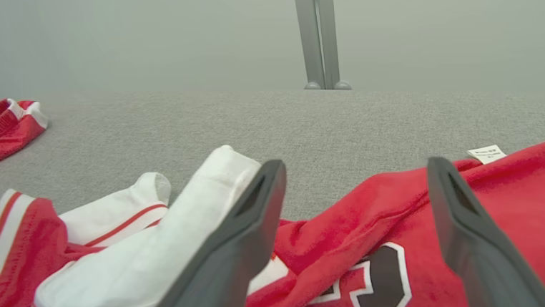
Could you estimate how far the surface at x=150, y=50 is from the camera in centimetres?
87.4

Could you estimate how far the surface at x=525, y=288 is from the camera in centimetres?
5.8

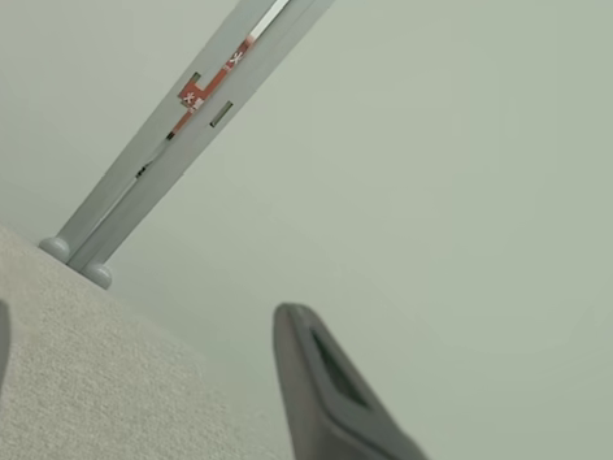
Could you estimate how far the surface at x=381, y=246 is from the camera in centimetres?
88.8

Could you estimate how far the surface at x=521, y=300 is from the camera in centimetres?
99.0

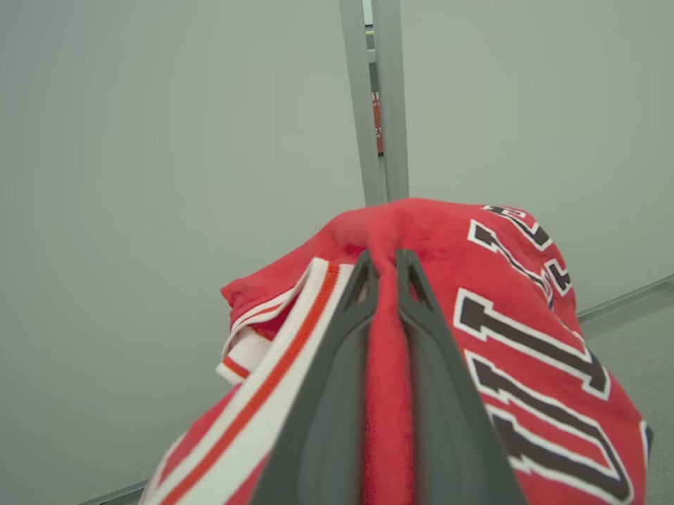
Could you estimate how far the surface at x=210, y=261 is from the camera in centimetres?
54.2

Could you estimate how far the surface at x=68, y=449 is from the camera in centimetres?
64.8

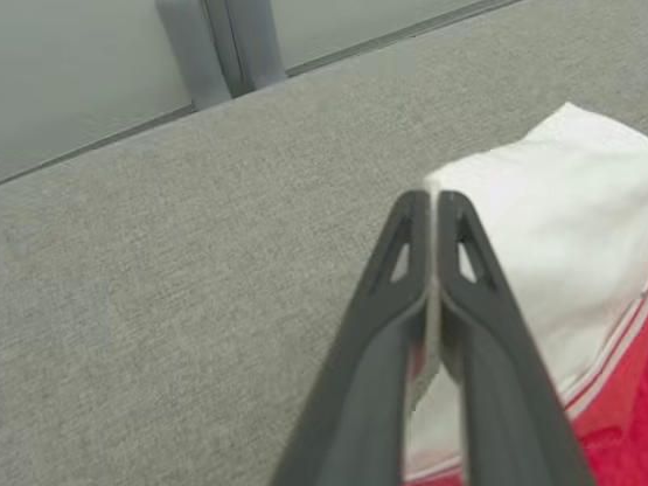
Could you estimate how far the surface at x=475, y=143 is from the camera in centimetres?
27.4

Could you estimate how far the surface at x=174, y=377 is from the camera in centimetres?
22.7

